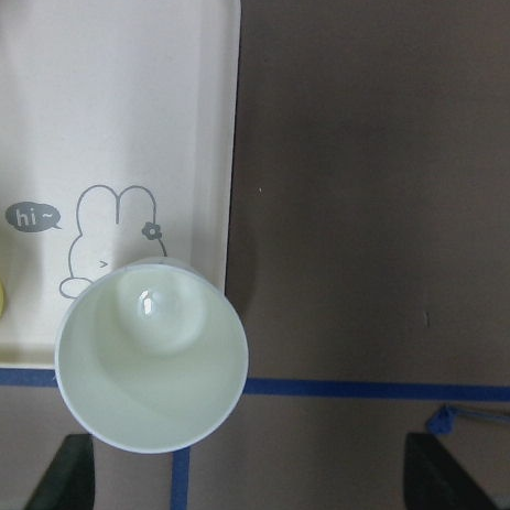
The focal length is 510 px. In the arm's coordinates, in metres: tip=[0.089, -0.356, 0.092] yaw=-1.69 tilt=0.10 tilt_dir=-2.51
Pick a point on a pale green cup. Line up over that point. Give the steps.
Pale green cup: pixel (151, 362)
Going straight down, the gripper lands at: (240, 394)
Error right in the image ≈ -0.037 m
Error up in the image ≈ -0.005 m (as if seen from straight overhead; perspective puts the point's pixel above the landing spot)
Image right, in the arm's axes = (cos(yaw), sin(yaw)) = (cos(-1.69), sin(-1.69)) = (-0.119, -0.993)
Image up, in the arm's axes = (-sin(yaw), cos(yaw)) = (0.993, -0.119)
Move = error right × image right + error up × image up = -0.037 × (-0.119, -0.993) + (-0.005) × (0.993, -0.119) = (-0.001, 0.037) m
Goal = tip + move = (0.089, -0.356) + (-0.001, 0.037) = (0.088, -0.319) m
Length of the move = √((-0.001)² + 0.037²) = 0.037 m
Lined up before the move (within 0.02 m)? 0.037 ≥ 0.02, so no
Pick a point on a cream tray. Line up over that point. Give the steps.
Cream tray: pixel (134, 125)
Going straight down, the gripper lands at: (240, 394)
Error right in the image ≈ -0.042 m
Error up in the image ≈ 0.106 m
Image right, in the arm's axes = (cos(yaw), sin(yaw)) = (cos(-1.69), sin(-1.69)) = (-0.119, -0.993)
Image up, in the arm's axes = (-sin(yaw), cos(yaw)) = (0.993, -0.119)
Move = error right × image right + error up × image up = -0.042 × (-0.119, -0.993) + 0.106 × (0.993, -0.119) = (0.110, 0.029) m
Goal = tip + move = (0.089, -0.356) + (0.110, 0.029) = (0.199, -0.327) m
Length of the move = √(0.110² + 0.029²) = 0.114 m
Lined up before the move (within 0.02 m)? 0.114 ≥ 0.02, so no
